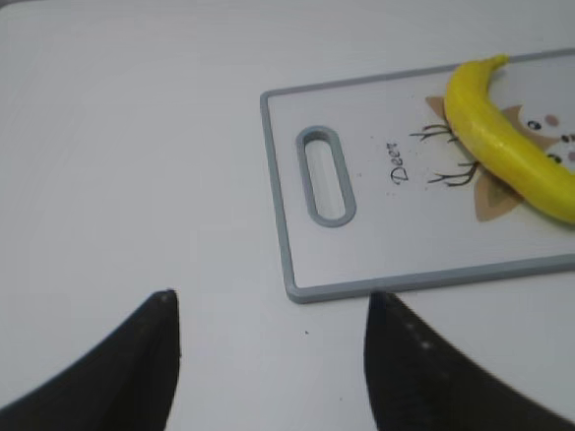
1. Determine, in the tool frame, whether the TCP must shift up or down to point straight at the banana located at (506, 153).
down
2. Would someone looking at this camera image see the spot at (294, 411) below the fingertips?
yes
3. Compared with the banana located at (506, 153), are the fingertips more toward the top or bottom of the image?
bottom
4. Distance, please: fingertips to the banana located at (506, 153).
approximately 33.2 centimeters
